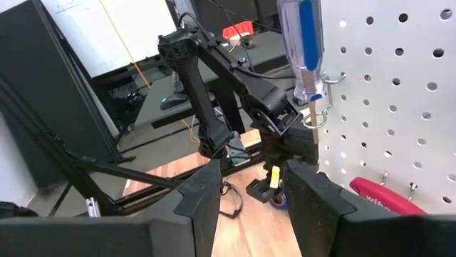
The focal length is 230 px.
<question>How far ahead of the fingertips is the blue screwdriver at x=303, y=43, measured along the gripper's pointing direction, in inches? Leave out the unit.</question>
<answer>3.5</answer>
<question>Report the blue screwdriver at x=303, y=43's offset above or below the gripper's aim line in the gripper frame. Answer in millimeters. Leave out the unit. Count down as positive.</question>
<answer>-55</answer>
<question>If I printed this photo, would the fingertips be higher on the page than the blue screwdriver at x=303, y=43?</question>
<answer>no</answer>
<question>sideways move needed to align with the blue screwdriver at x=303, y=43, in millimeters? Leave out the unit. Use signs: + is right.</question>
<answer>42</answer>
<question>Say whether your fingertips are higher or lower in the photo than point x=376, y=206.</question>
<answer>higher</answer>
